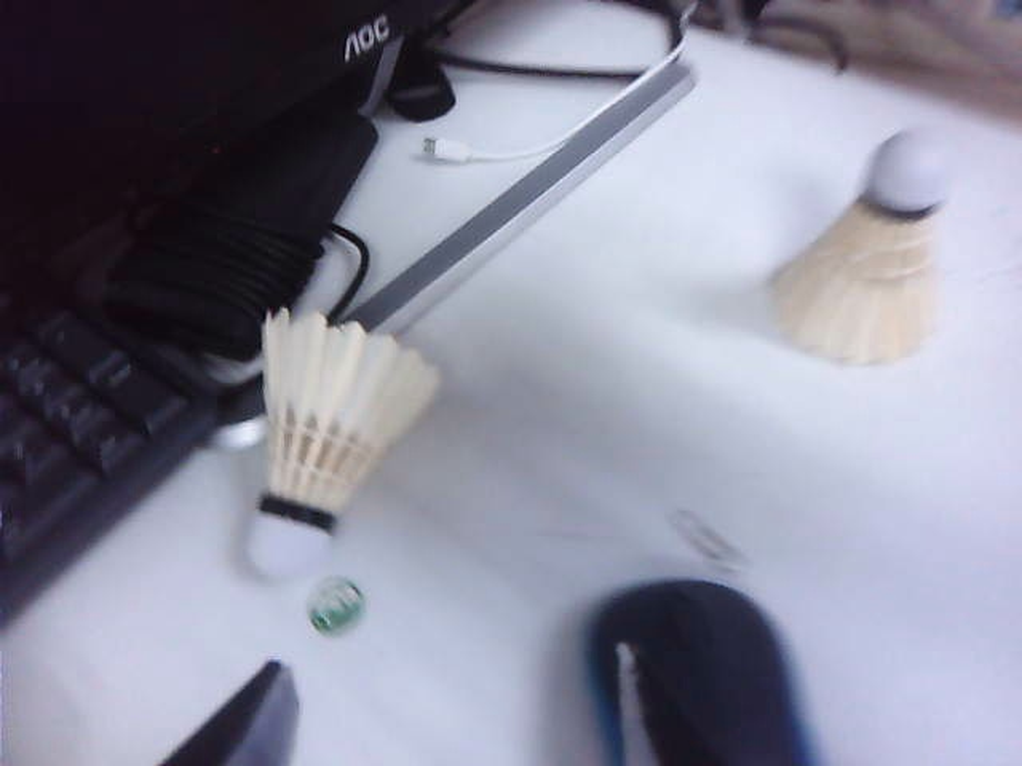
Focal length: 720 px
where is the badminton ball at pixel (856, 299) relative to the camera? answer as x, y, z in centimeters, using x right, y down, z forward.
(12.4, -3.2, 27.3)

